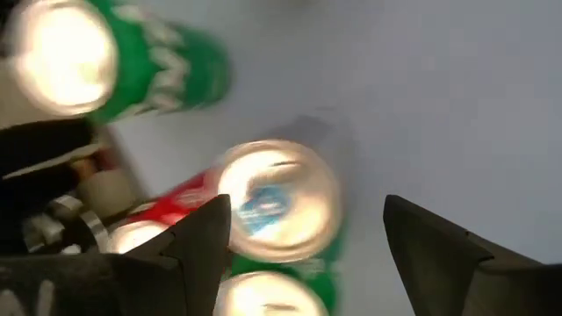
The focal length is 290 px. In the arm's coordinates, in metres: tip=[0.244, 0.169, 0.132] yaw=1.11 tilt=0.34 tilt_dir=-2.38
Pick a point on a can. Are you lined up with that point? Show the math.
Can: pixel (135, 233)
Where the gripper would land: (311, 206)
Error right in the picture ≈ -0.095 m
Error up in the picture ≈ -0.031 m
Picture right, in the arm's axes = (cos(yaw), sin(yaw)) = (cos(1.11), sin(1.11)) = (0.445, 0.896)
Picture up, in the arm's axes = (-sin(yaw), cos(yaw)) = (-0.896, 0.445)
Move = error right × picture right + error up × picture up = -0.095 × (0.445, 0.896) + (-0.031) × (-0.896, 0.445) = (-0.014, -0.099) m
New position = tip + move = (0.244, 0.169) + (-0.014, -0.099) = (0.230, 0.070) m
Distance to move = √((-0.014)² + (-0.099)²) = 0.100 m
Lined up (within 0.02 m)? 0.100 ≥ 0.02, so no
